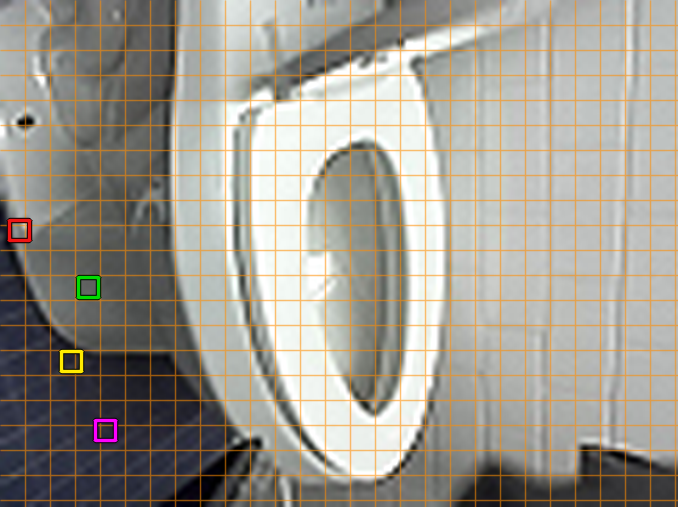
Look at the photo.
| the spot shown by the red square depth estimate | 25.0 inches. |
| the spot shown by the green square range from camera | 25.3 inches. |
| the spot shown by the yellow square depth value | 28.0 inches. |
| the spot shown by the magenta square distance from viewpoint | 29.9 inches. |
